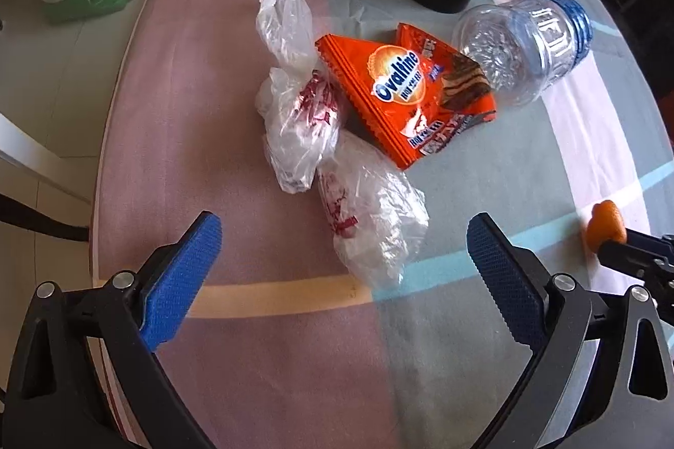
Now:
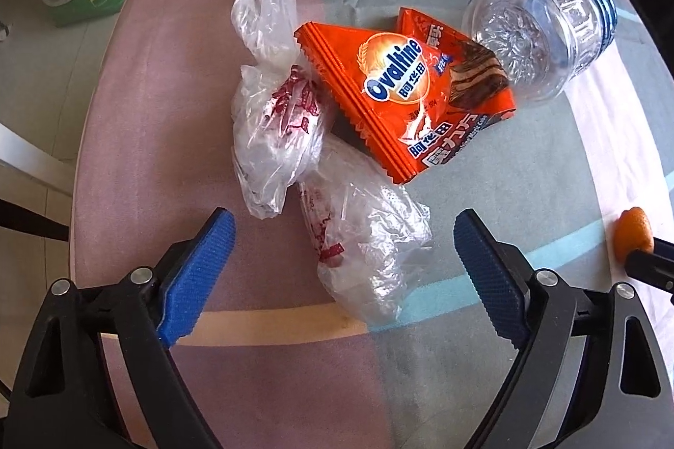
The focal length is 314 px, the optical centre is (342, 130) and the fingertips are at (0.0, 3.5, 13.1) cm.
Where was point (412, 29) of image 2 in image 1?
[409, 42]
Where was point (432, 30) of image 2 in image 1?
[426, 43]
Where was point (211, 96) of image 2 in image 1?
[234, 92]
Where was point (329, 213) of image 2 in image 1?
[343, 193]
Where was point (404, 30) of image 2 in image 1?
[402, 43]
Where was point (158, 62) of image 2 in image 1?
[183, 60]
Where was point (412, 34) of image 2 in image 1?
[410, 47]
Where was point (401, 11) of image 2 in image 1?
[400, 26]
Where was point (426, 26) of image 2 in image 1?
[421, 39]
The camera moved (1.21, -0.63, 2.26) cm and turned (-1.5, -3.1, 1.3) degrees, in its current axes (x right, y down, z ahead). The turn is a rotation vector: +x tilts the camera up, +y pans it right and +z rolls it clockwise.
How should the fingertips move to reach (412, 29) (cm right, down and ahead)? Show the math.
In image 1: (409, 42)
Lens distortion: small
With the camera's turn undone = (409, 42) rotated by (1.5, 3.1, -1.3) degrees = (425, 30)
Shift in x = 425 - 412 = 13 px
Pixels from centre = 425 - 342 = 83 px
Depth = (focal length * move right - pixels from centre * move ahead) / shift = (314 * 1.21 - 83 * 2.26) / 13 = (379.94 - 187.58) / 13 = 192.36 / 13 = 14.8 cm
Right of the camera: about 3.5 cm
Down from the camera: about -5.0 cm
From the fingertips = (right, down, depth) - fingertips = (3.5, -5.0, 14.8) - (0.0, 3.5, 13.1) = (3.5, -8.5, 1.7) cm
Between the fingers? no
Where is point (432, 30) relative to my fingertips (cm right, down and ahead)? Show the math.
In image 1: (426, 43)
Lens distortion: small
With the camera's turn undone = (426, 43) rotated by (1.5, 3.1, -1.3) degrees = (443, 30)
Shift in x = 443 - 432 = 11 px
Pixels from centre = 443 - 342 = 101 px
Depth = (focal length * move right - pixels from centre * move ahead) / shift = (314 * 1.21 - 101 * 2.26) / 11 = (379.94 - 228.26) / 11 = 151.68 / 11 = 13.8 cm
Right of the camera: about 4.2 cm
Down from the camera: about -4.7 cm
From the fingertips = (right, down, depth) - fingertips = (4.2, -4.7, 13.8) - (0.0, 3.5, 13.1) = (4.2, -8.2, 0.7) cm
Between the fingers? no
